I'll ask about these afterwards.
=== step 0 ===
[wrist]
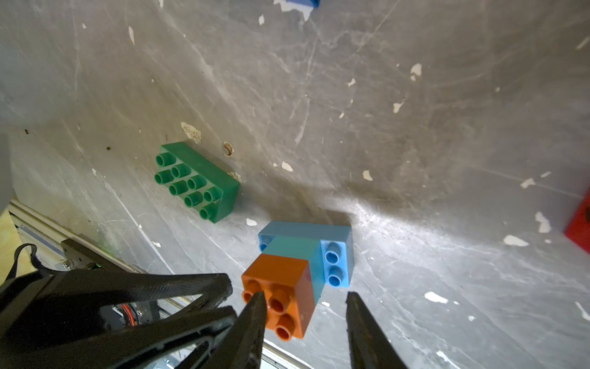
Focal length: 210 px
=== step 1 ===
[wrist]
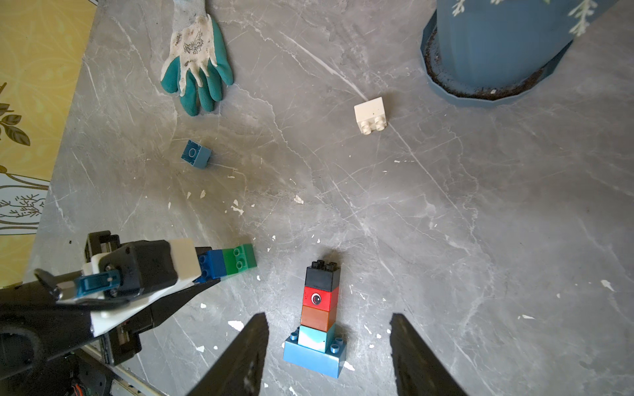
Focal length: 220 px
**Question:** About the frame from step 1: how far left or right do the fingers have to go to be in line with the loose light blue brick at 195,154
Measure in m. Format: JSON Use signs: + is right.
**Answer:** {"right_m": -0.20}

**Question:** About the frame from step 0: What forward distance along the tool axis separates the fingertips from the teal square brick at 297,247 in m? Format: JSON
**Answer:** {"answer_m": 0.03}

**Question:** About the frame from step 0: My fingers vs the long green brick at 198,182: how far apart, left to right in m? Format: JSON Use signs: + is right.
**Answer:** {"right_m": -0.08}

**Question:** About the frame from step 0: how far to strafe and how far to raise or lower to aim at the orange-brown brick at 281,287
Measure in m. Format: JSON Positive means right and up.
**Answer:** {"right_m": -0.01, "up_m": 0.00}

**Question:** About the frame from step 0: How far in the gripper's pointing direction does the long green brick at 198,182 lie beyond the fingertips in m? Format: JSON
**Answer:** {"answer_m": 0.08}

